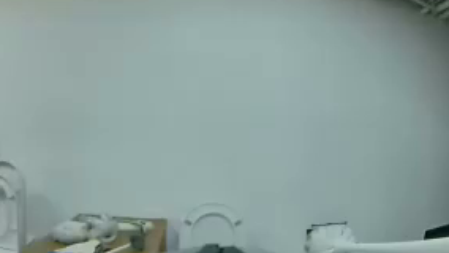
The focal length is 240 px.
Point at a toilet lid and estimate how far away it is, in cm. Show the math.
Position in the image: (212, 222)
Endpoints: (181, 226), (241, 224)
Apparent span = sqrt((241 - 181)^2 + (226 - 224)^2) = 60 px
True span ≈ 32.8 cm
Depth = focal length * true span / apparent span = 240 * 32.8 / 60 = 131.2 cm
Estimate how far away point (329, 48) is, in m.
1.688
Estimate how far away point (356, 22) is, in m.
1.751
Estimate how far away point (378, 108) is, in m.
1.708
